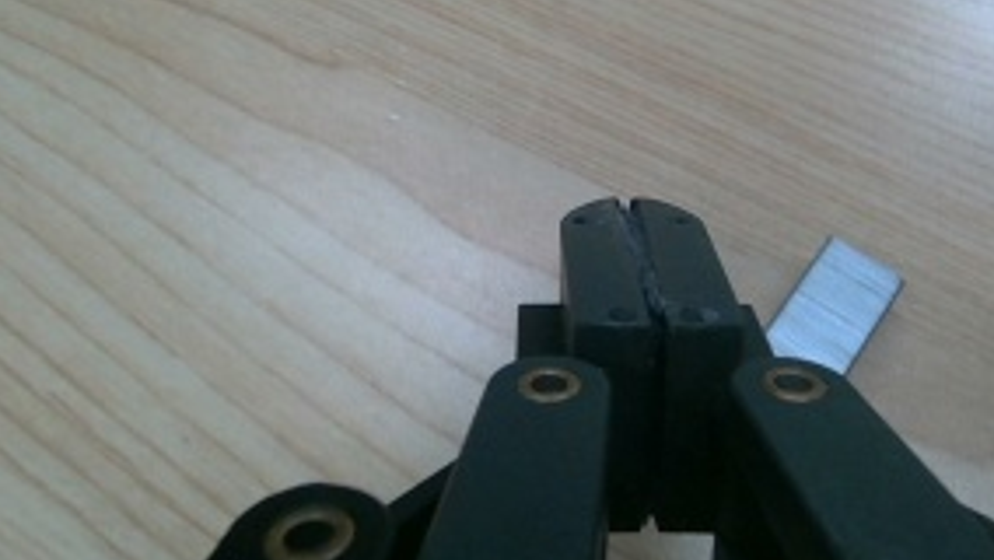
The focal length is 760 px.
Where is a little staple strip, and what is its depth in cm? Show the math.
Position in the image: (838, 309)
Edge pixels: (798, 288), (868, 333)
Apparent span = sqrt((868 - 798)^2 + (333 - 288)^2) = 83 px
True span ≈ 1.2 cm
Distance = focal length * true span / apparent span = 760 * 1.2 / 83 = 11.0 cm
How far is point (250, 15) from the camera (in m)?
0.153
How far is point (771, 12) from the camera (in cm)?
14.9
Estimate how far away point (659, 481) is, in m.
0.079
